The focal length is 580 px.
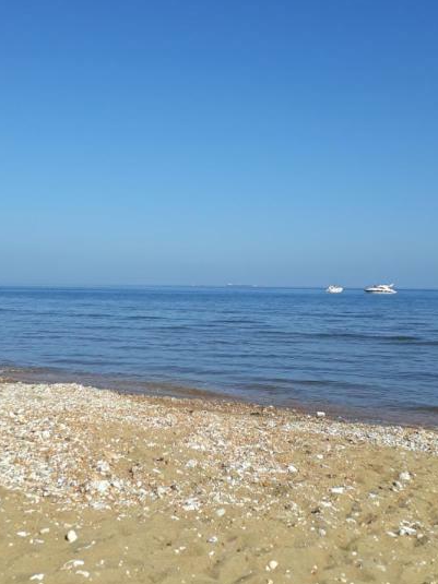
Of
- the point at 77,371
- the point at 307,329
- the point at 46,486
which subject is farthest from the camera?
the point at 307,329

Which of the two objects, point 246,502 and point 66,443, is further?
point 66,443

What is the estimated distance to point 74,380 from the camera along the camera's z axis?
2114 cm

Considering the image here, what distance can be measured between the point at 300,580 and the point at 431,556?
5.48 ft

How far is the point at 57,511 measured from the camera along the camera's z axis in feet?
21.8

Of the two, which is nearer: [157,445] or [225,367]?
[157,445]

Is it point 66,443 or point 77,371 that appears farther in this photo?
point 77,371

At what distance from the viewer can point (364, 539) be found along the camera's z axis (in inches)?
260

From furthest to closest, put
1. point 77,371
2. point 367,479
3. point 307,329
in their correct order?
point 307,329
point 77,371
point 367,479

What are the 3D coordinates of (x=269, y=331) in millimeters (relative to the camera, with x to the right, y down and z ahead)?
(3635, 2947, 42963)

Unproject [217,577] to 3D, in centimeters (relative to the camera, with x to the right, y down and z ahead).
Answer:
(-2, 265, 545)

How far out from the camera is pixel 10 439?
31.7 feet

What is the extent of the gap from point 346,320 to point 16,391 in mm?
44924

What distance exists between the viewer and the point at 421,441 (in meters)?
12.7

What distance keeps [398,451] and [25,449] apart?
22.7 feet

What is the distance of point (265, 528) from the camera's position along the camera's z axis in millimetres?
6636

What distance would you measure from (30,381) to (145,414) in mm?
8508

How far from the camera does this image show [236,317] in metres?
59.8

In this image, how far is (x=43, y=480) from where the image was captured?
7626mm

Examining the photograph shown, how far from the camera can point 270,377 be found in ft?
74.3

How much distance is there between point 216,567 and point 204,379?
648 inches

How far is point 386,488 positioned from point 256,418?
634 cm

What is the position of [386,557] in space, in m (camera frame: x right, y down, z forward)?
(1.73, 2.76, 6.20)
